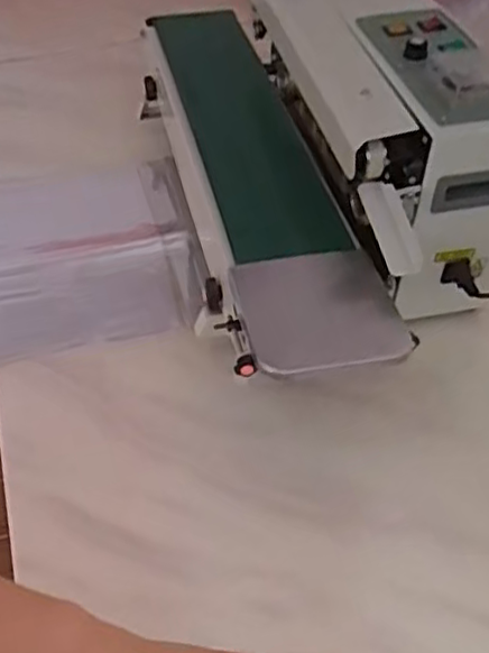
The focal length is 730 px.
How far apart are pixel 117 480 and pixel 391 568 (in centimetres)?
29.4

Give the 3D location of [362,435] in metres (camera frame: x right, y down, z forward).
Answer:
(0.131, 0.122, 0.809)

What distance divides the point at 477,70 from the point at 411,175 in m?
0.12

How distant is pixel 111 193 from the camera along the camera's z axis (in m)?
1.20

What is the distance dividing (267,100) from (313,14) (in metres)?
0.17

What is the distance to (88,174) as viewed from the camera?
1175 mm

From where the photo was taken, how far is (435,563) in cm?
70.4

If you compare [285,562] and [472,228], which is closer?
[285,562]

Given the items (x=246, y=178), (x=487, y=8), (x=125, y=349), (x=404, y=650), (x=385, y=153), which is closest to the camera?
(x=404, y=650)

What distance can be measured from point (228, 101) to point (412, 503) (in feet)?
2.31

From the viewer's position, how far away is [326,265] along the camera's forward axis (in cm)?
81.4

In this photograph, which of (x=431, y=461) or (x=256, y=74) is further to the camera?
(x=256, y=74)

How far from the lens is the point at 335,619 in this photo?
0.65m

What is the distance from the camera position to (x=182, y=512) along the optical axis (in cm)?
73.5

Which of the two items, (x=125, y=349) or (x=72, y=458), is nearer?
(x=72, y=458)

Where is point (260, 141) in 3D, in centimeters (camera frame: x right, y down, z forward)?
(2.4, -28.3, 114.9)

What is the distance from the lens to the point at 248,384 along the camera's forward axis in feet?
2.78

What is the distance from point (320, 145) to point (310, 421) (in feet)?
1.24

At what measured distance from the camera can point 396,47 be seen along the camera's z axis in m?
0.88

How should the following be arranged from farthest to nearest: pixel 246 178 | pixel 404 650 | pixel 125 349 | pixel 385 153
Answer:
pixel 246 178 → pixel 125 349 → pixel 385 153 → pixel 404 650

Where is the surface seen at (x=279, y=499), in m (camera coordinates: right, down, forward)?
(0.037, 0.182, 0.752)

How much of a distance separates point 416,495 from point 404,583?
106 millimetres

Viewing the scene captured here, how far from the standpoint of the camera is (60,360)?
0.87m
